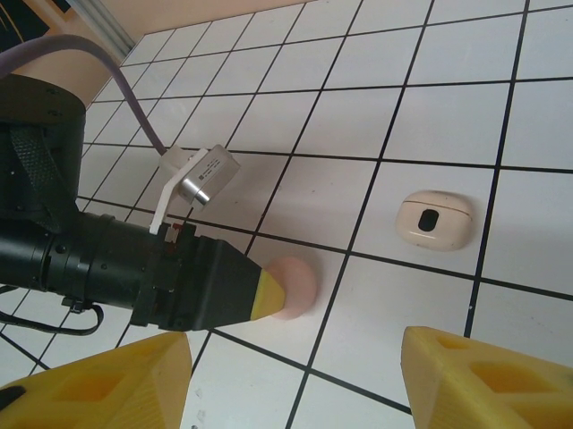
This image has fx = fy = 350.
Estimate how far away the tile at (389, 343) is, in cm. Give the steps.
Real size ≈ 9.5 cm
Opposite edges: (373, 392), (415, 269)
Apparent size = √((415 − 373)² + (392 − 269)²) = 130 px
Depth = focal length × real size ÷ apparent size = 350 × 9.5 ÷ 130 = 25.6 cm
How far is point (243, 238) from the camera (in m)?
0.358
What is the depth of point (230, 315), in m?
0.229
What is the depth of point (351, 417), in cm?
24.0
